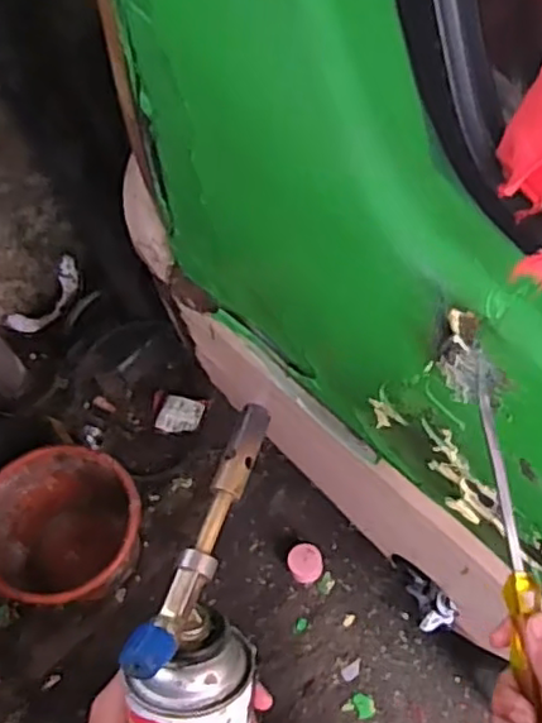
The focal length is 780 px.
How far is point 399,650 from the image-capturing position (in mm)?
1343

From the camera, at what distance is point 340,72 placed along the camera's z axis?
38.6 centimetres

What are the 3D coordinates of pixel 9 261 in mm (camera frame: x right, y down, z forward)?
(-466, -165, 1516)

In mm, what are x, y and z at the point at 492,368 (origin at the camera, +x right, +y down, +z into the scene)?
(128, 6, 440)

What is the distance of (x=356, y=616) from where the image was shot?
1.383 m

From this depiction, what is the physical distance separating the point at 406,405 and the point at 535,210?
0.245 meters

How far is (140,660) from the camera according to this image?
0.328m

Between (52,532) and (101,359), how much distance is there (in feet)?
1.120

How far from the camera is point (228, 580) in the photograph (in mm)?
1402

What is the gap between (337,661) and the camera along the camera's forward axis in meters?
1.346

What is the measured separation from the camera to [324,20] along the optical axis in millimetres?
375

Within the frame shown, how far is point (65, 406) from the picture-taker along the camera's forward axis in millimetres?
1555

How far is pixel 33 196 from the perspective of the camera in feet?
4.926

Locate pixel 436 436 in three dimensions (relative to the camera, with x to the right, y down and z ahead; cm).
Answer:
(12.1, 5.7, 55.0)
